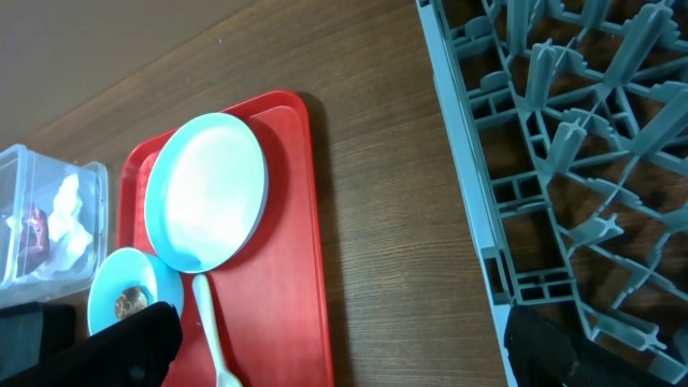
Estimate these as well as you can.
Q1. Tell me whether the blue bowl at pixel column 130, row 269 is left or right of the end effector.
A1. In the photo, the blue bowl at pixel column 130, row 269 is found to the left of the gripper.

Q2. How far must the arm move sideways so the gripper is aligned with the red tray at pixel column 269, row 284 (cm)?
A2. Lining my fingers up with the red tray at pixel column 269, row 284 takes a sideways move of 7.4 centimetres to the left.

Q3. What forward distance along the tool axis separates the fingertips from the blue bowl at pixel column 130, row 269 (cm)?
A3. The blue bowl at pixel column 130, row 269 lies ahead of the gripper tips, along the gripper axis, by 26.7 centimetres.

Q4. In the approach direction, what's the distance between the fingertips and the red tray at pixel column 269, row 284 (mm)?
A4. Along the gripper's pointing direction, the red tray at pixel column 269, row 284 lies ahead of the fingertips by 212 millimetres.

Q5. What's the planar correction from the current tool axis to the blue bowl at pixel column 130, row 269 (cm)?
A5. To center the blue bowl at pixel column 130, row 269 on the tool axis, the gripper moves 25.5 centimetres to the left and 18.6 centimetres down.

